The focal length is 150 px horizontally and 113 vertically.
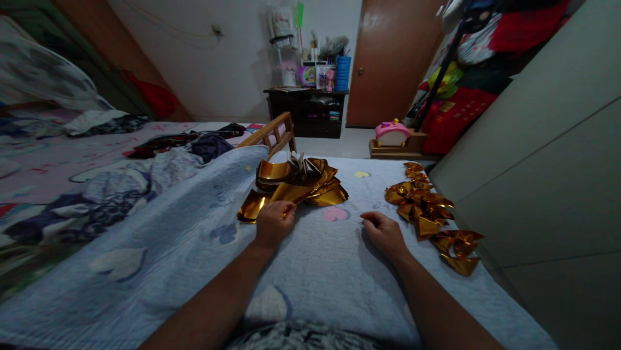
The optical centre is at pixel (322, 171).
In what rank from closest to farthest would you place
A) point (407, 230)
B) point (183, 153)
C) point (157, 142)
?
1. point (407, 230)
2. point (183, 153)
3. point (157, 142)

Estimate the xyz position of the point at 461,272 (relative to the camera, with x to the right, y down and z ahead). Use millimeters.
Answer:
(281, 270, 305)

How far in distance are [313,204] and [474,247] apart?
0.395 meters

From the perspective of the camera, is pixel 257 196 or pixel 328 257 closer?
pixel 328 257

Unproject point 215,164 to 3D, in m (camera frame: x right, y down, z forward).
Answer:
(-0.354, -0.036, 0.492)

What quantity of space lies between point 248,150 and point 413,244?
26.69 inches

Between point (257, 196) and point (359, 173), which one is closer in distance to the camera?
point (257, 196)

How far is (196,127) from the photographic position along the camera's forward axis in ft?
3.698

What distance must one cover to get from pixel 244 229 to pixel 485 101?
53.07 inches

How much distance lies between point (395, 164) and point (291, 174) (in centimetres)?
42.9

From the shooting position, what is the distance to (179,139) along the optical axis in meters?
0.850

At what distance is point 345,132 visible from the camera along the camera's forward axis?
97.35 inches

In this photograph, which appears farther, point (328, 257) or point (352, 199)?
point (352, 199)

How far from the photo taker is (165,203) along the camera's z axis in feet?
1.127

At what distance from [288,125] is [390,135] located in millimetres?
773

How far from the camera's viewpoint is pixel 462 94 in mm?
847

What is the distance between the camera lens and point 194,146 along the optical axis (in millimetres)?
579

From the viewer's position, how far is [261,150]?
0.703 meters

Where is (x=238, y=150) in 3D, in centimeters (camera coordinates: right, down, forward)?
(-32.4, -11.1, 57.7)

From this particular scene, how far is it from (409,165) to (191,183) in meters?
0.743

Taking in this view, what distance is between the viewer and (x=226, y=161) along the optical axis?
52.2 cm

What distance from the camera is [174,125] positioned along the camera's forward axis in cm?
127.3

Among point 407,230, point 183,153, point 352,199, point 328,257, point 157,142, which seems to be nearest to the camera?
point 328,257
